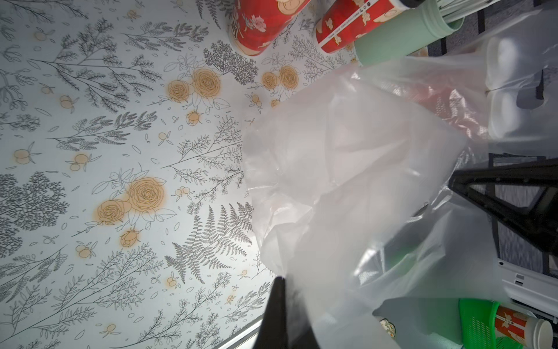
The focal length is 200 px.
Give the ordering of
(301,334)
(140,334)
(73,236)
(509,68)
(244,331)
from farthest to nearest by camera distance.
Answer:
(509,68)
(244,331)
(140,334)
(73,236)
(301,334)

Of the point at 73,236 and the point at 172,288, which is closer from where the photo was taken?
the point at 73,236

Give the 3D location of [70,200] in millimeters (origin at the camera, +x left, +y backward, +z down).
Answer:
(250, -231, 29)

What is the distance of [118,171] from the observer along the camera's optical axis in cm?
25.1

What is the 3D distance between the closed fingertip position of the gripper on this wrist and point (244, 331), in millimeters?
318

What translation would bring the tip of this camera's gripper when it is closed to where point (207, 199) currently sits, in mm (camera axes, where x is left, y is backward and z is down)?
(114, -206, -14)

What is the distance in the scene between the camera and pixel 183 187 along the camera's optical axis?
28.6 centimetres

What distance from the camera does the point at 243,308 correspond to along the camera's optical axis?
33.2cm

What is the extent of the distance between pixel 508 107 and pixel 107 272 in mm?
696

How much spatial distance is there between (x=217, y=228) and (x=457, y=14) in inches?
21.16

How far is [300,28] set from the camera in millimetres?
369

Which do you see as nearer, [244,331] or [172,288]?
[172,288]

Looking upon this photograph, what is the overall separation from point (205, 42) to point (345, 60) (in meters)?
0.289

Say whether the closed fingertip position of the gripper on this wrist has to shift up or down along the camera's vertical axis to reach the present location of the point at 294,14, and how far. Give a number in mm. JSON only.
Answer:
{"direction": "up", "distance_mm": 222}

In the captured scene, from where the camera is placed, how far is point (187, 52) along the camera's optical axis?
283 millimetres

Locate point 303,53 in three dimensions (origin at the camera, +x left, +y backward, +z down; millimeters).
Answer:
(-42, -374, -215)

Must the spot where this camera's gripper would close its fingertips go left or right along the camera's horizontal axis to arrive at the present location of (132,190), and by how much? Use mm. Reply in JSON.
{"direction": "left", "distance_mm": 197}

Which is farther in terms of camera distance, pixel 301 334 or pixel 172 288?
pixel 172 288

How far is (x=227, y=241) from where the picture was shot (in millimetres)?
317

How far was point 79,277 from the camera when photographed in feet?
0.774

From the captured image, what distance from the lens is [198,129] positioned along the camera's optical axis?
0.293 metres

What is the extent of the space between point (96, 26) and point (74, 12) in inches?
0.82

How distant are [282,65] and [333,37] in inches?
3.89

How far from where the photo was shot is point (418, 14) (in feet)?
1.056

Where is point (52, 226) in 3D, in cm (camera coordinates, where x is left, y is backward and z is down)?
(26.4, -22.4, 5.6)

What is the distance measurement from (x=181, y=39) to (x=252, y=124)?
0.488 feet

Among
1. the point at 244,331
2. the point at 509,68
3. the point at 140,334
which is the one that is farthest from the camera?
the point at 509,68
